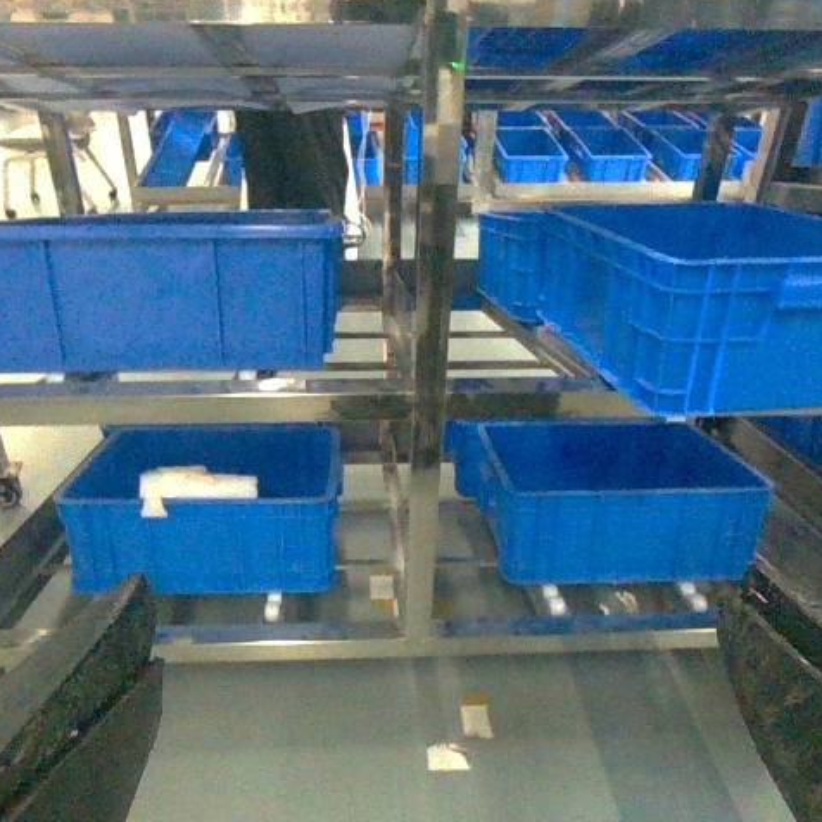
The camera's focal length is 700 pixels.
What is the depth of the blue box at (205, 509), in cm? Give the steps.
True size ~ 41.6 cm
Endpoints: (59, 509), (337, 509)
Size in the image = 337 - 59 = 278 px
Depth = focal length * true size / size in the image = 700 * 41.6 / 278 = 104.7 cm
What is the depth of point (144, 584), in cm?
10.0
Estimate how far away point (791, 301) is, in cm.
65.8
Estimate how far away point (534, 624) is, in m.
1.065
